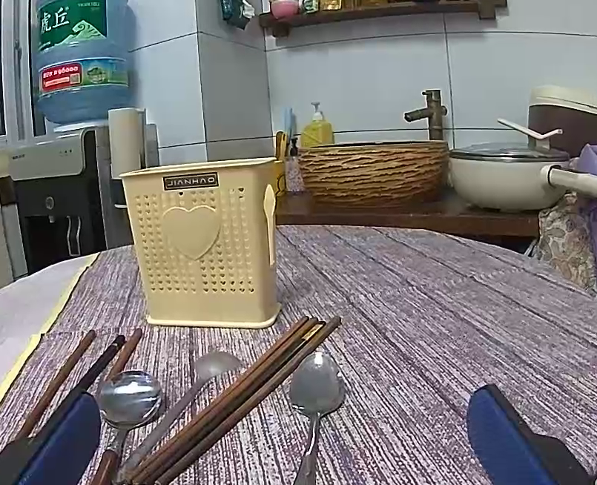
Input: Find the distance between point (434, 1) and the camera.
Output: Approx. 1122 mm
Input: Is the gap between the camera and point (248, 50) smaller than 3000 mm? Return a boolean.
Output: True
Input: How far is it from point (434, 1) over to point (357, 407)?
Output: Approx. 1201 mm
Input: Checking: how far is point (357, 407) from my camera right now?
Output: Approx. 284 mm
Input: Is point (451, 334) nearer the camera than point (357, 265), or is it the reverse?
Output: Point (451, 334)
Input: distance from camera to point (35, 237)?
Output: Approx. 1092 mm
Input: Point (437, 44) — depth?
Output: Approx. 1234 mm
